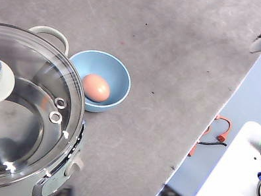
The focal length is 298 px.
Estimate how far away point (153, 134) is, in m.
0.560
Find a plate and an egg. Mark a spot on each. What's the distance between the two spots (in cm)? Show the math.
Plate: at (121, 74), depth ≈ 54.7 cm
Egg: at (95, 87), depth ≈ 52.5 cm
Gap in the image plane ≈ 5.3 cm
Depth gap = 54.7 - 52.5 = 2.2 cm
Total distance = √(gap in the image plane² + depth gap²) = √(5.3² + 2.2²) = 5.7 cm
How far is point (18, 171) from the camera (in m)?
0.346
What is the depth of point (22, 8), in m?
0.619
